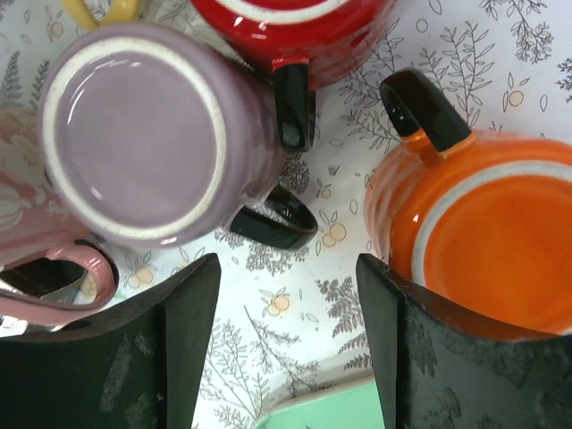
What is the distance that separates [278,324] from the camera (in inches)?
9.12

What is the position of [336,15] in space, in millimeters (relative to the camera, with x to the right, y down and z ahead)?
(14, -62, 107)

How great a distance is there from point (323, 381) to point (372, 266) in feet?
0.482

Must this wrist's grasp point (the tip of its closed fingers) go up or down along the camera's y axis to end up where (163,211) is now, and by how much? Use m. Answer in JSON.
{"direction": "up", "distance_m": 0.022}

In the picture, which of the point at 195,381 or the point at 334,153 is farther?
the point at 334,153

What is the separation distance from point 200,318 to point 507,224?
108 mm

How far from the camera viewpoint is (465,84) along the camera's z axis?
18.3cm

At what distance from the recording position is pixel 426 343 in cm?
7.4

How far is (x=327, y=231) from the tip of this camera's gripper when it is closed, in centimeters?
6.8

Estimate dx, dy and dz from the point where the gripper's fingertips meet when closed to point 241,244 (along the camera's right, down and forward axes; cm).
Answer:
(-2.8, -0.3, 7.2)

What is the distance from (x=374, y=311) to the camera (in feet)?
0.398

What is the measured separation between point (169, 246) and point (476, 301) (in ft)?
0.380

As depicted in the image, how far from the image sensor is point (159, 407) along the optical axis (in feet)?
0.276

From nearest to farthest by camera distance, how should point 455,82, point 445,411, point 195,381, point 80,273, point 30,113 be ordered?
point 445,411, point 195,381, point 455,82, point 30,113, point 80,273

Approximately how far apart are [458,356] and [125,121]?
0.123 metres

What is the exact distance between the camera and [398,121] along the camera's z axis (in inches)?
6.95

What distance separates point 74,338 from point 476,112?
20.1 centimetres

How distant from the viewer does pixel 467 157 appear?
115mm

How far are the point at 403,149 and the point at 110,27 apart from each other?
0.135 meters

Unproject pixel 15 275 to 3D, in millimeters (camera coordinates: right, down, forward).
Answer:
(-158, 33, 200)

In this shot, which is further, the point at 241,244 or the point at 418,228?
the point at 241,244

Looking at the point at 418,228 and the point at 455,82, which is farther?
the point at 455,82

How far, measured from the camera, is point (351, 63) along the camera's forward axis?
0.158 meters

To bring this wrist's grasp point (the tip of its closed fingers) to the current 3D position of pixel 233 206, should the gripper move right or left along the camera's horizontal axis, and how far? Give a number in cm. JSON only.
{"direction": "left", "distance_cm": 1.9}

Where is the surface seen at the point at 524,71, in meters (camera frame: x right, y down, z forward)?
(0.121, -0.075, 0.178)

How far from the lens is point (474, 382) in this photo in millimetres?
57

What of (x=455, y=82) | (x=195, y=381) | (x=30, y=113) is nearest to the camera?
(x=195, y=381)
